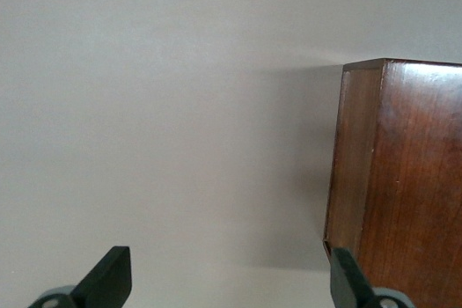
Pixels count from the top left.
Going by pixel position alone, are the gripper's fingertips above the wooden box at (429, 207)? no
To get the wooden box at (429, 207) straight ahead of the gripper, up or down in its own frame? down
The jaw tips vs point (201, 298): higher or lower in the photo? higher
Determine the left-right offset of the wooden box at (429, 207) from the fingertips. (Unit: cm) right: 23.9 cm
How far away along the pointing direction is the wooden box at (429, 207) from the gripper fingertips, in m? 0.269 m
